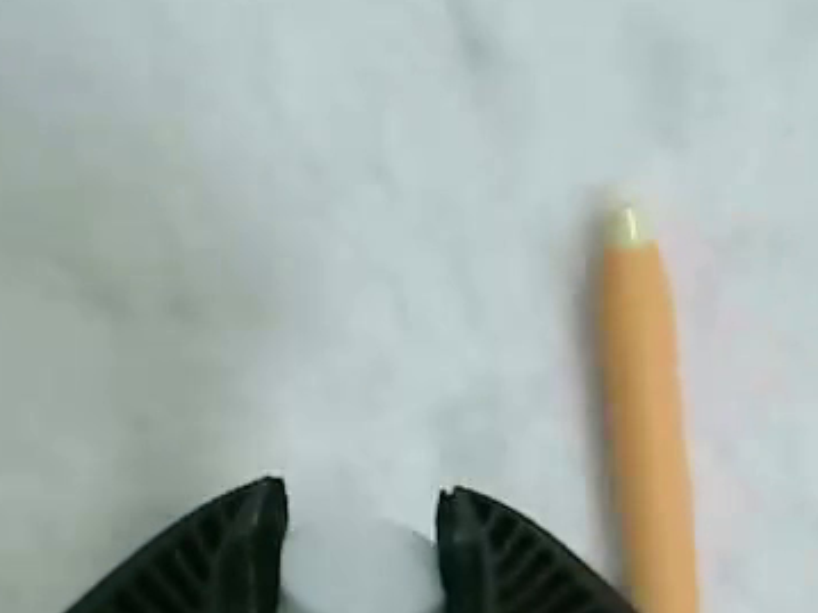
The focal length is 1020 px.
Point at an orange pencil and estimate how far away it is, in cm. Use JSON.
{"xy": [636, 315], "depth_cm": 15.5}
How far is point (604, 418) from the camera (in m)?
0.164
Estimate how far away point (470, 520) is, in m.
0.124
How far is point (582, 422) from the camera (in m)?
0.165
